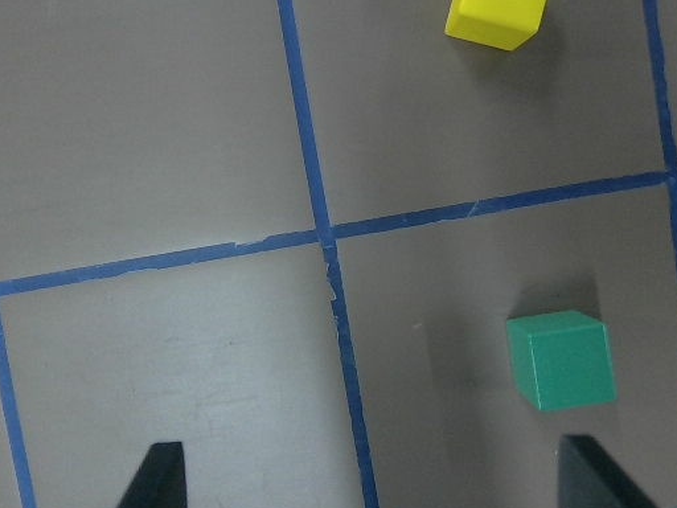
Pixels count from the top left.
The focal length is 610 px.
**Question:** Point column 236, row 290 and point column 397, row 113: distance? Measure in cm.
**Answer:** roughly 16.4 cm

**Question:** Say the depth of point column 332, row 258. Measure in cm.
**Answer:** roughly 42.1 cm

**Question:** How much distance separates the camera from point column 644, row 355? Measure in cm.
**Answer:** roughly 43.3 cm

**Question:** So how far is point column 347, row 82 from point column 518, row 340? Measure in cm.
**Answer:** roughly 20.4 cm

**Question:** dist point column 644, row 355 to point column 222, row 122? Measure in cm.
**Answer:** roughly 33.1 cm

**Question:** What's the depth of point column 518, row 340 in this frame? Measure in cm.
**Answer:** roughly 40.3 cm

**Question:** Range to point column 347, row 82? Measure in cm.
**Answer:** roughly 41.1 cm

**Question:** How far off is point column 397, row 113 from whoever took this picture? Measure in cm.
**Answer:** roughly 41.4 cm

